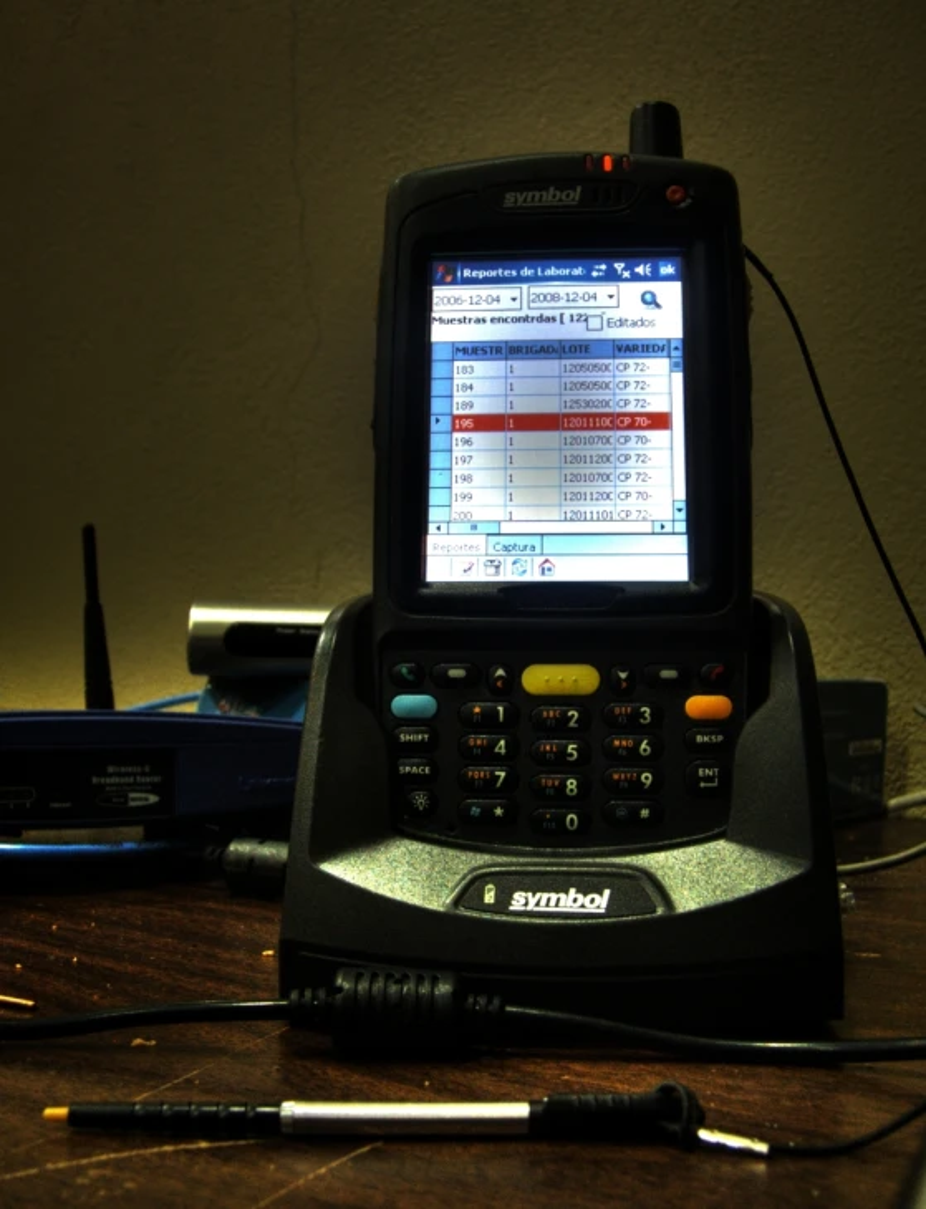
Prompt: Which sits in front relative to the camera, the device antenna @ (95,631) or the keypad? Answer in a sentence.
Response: Comparing the device antenna @ (95,631) and the keypad, the smaller distance from the camera belongs to the keypad.

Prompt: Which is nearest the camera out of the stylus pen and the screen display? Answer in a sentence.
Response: Depth-wise, of the stylus pen and the screen display, the nearer is the stylus pen.

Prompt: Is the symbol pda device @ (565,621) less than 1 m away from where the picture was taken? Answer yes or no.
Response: yes

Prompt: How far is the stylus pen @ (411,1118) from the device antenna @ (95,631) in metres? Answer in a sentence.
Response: Measured point to point, the stylus pen @ (411,1118) and the device antenna @ (95,631) are 0.309 m apart.

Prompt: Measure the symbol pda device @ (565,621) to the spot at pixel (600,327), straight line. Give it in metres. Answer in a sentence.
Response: The real-world distance between the symbol pda device @ (565,621) and the spot at pixel (600,327) is approximately 0.070 m.

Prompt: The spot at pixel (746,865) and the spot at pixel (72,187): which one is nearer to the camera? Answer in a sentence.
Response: Comparing how far the spot at pixel (746,865) and the spot at pixel (72,187) are from the camera, the nearer is the spot at pixel (746,865).

